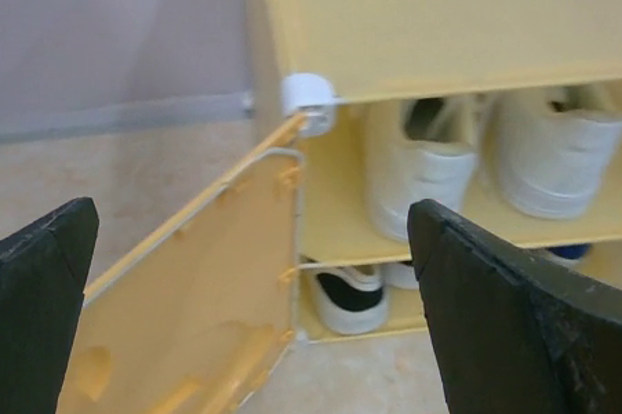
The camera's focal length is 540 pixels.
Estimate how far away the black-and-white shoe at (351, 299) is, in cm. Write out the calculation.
Real size ≈ 7.4 cm
Opposite edges: (314, 304), (387, 295)
Size in pixels = √((387 - 314)² + (304 - 295)²) = 74 px
Depth = focal length · real size / size in pixels = 540 · 7.4 / 74 = 54.0 cm
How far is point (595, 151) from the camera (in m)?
0.40
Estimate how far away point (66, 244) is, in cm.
12.8
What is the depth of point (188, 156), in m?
0.72
